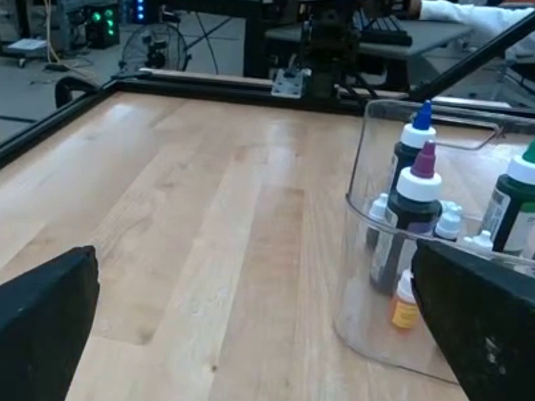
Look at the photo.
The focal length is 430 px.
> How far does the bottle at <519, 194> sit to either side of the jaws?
Right: 22.0 cm.
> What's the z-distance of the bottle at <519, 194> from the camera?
About 31.9 cm.
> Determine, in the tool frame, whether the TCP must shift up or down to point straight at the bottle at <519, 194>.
Down.
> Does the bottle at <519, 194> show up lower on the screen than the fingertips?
No.
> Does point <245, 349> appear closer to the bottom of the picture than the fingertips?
Yes.
